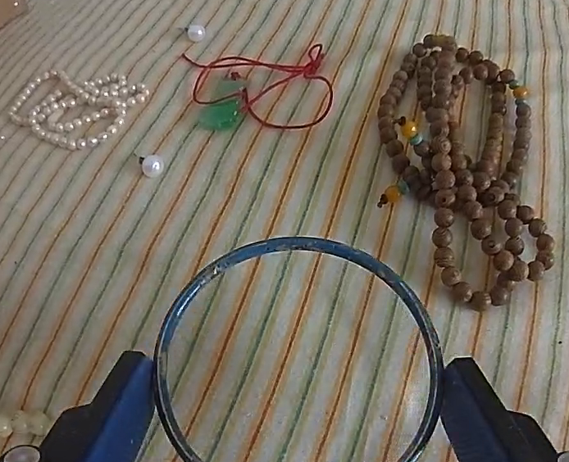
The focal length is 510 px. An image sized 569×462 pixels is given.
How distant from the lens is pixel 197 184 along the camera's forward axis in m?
0.185

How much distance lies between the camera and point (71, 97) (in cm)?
21.4

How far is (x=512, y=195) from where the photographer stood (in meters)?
0.164

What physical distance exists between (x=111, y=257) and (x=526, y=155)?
0.160 meters

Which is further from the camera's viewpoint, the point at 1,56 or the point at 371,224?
the point at 1,56

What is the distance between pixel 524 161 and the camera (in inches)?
7.04

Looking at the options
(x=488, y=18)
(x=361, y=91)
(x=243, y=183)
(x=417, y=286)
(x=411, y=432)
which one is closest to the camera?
(x=411, y=432)

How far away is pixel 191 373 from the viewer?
0.485 feet

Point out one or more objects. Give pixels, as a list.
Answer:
- blue bangle (298,380)

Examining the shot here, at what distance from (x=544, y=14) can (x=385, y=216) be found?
172 mm

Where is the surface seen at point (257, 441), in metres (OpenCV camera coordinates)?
(-0.008, 0.060, 0.136)

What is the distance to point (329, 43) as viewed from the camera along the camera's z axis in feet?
0.733

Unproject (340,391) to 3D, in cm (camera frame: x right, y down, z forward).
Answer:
(1.6, 4.7, 14.3)

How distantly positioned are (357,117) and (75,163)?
0.384ft

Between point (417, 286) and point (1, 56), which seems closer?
point (417, 286)

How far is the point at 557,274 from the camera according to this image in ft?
0.514

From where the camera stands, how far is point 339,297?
0.158 m
